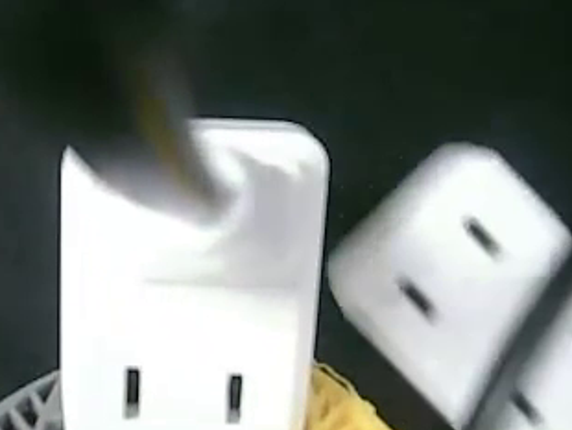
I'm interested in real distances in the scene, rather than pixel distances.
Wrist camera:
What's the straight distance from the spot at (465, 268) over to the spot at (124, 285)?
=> About 4.7 cm
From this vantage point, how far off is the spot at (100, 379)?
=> About 10.2 cm
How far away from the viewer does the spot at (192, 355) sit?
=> About 10.3 cm
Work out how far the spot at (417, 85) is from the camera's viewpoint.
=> About 13.2 cm
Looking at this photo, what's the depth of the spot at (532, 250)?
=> About 11.8 cm
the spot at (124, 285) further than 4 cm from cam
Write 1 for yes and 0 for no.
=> 1
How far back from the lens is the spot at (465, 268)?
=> About 11.8 cm
